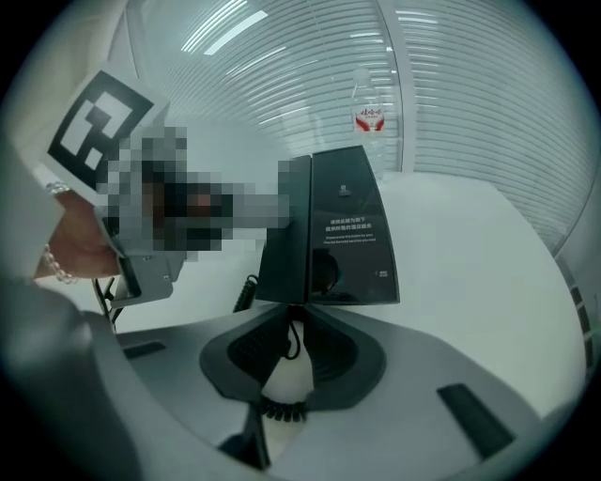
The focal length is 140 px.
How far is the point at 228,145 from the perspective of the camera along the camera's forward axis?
44.2 centimetres

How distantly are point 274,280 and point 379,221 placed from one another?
0.351 ft

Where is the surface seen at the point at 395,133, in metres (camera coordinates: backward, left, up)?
(-0.282, -0.249, 0.273)

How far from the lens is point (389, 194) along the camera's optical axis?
0.839 feet

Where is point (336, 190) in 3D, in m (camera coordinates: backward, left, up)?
(-0.143, -0.038, 0.050)

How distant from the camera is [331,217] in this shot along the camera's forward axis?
0.131 m

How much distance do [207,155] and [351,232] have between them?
640mm

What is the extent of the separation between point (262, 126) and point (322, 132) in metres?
0.200

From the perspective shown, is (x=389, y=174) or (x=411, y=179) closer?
(x=411, y=179)

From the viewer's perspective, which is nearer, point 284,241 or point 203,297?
point 284,241

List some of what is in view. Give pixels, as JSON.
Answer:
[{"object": "cord", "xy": [281, 410]}]

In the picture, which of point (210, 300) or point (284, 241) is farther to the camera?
point (210, 300)

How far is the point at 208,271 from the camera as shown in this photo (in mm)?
269

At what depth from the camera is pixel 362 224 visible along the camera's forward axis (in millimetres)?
119

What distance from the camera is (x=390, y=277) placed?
0.314 feet

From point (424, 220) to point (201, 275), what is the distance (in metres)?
0.446

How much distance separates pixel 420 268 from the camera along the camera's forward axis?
0.506 feet

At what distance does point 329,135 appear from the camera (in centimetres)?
35.2
